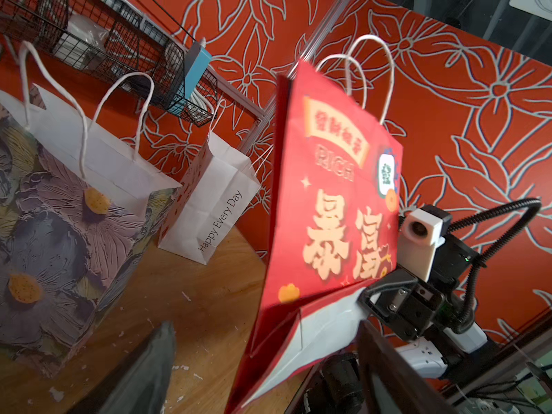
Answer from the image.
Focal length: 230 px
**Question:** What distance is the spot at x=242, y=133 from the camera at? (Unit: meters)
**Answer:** 0.989 m

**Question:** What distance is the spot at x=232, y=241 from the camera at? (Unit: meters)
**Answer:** 0.849 m

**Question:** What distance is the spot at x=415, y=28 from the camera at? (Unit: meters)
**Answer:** 0.756 m

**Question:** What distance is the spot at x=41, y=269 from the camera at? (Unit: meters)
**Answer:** 0.238 m

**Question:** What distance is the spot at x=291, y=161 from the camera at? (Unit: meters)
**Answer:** 0.139 m

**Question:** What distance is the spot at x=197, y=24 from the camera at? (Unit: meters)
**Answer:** 0.587 m

